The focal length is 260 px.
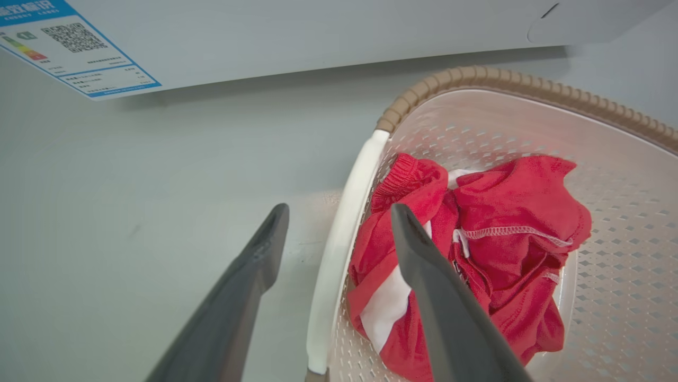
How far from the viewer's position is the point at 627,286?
0.647 ft

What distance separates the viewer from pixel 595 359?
7.46 inches

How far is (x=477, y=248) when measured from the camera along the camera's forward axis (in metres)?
0.197

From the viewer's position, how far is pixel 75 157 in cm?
23.4

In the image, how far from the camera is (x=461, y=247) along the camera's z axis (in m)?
0.204

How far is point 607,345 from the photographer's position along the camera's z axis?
19.0 centimetres

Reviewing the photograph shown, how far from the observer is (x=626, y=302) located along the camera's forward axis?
0.638ft

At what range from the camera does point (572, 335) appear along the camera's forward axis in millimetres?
212

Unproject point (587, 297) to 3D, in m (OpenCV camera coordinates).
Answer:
(0.219, 0.084, 0.220)

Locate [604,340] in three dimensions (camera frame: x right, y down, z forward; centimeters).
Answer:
(21.1, 10.9, 19.4)

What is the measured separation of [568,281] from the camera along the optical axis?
0.236 metres
